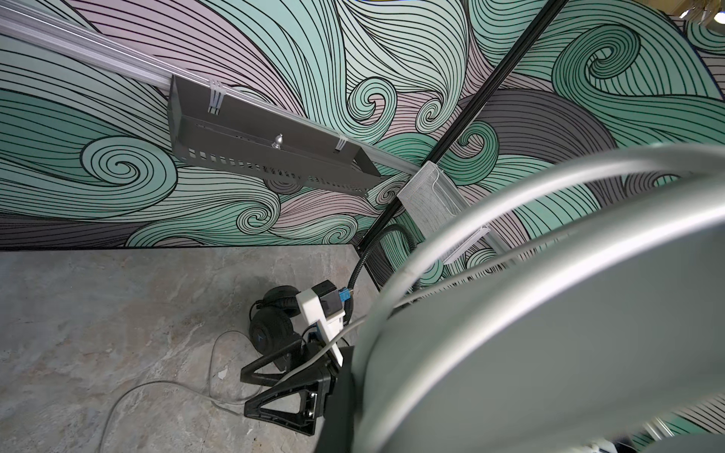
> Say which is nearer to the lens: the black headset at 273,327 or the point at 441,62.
The black headset at 273,327, by the look of it.
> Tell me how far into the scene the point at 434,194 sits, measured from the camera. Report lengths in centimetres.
Roughly 78.9 cm.
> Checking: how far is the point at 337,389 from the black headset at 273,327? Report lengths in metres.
Best guess: 0.509 m.
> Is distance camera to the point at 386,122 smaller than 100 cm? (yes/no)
yes
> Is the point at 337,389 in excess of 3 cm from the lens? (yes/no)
yes
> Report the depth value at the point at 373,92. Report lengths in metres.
That's 0.608 m.
